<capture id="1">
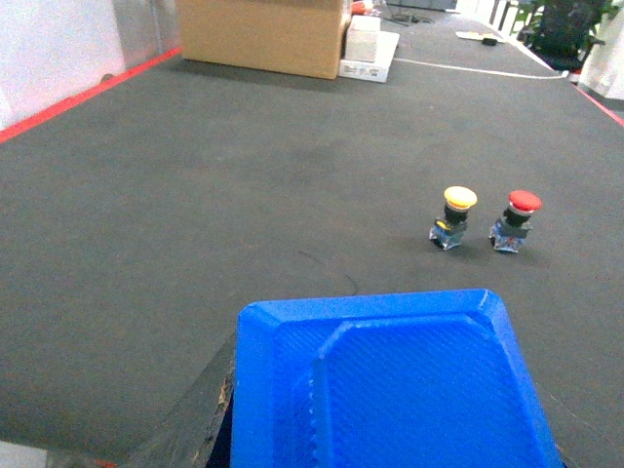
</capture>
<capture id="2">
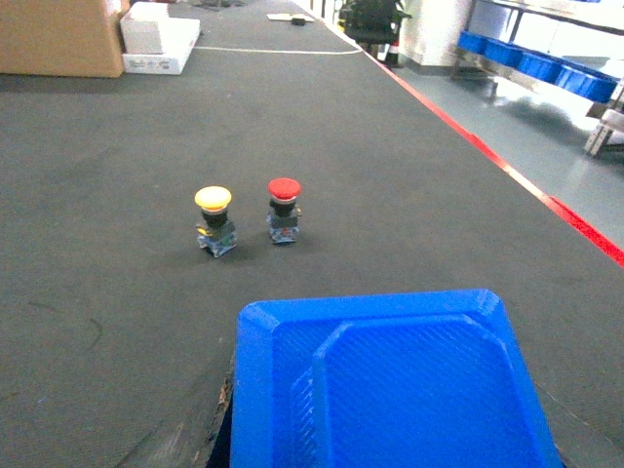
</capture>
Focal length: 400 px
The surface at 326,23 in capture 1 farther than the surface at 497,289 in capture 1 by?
55.0 cm.
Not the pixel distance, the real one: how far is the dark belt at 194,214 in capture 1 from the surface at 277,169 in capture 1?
18.2 cm.
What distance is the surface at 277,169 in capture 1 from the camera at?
66.8 cm.
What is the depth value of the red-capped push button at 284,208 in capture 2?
47.0 cm.
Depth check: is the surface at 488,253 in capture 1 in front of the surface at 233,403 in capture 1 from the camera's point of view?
No.
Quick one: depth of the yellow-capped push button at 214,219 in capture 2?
44.2 cm.
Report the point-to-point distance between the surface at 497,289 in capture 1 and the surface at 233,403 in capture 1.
46.5 cm.
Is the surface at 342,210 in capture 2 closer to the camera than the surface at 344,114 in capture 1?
Yes.
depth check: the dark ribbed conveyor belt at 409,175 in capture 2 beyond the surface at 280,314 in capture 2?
Yes.
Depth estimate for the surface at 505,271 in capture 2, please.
50.0 cm.
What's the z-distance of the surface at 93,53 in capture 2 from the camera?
92.3 cm.
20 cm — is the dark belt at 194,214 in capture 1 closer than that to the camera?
No.
